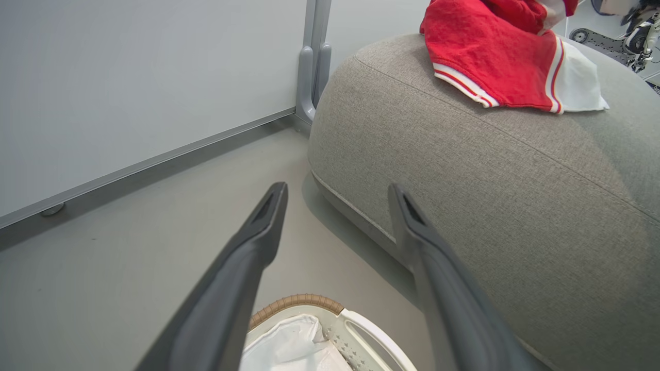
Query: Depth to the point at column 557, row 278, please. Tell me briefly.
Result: Somewhere near 25.2 centimetres.
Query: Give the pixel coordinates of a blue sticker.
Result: This photo doesn't show any blue sticker.
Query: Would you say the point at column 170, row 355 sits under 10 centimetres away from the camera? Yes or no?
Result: yes
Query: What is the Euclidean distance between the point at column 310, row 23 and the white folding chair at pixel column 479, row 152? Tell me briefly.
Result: I'd need a view that shows the white folding chair, and this one doesn't.
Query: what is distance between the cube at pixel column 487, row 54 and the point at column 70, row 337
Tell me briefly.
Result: This photo doesn't show any cube.
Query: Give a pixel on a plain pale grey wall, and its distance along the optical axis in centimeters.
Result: column 129, row 77, 37.2 centimetres
